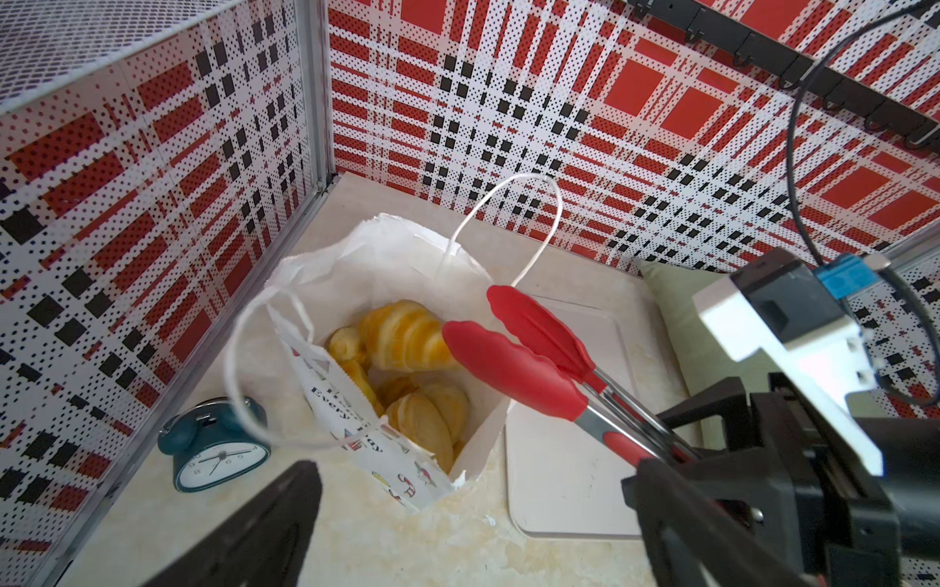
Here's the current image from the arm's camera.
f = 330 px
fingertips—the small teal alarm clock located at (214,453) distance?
37.8 cm.
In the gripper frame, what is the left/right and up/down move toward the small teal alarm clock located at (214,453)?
26.9 cm left, then 20.5 cm down.
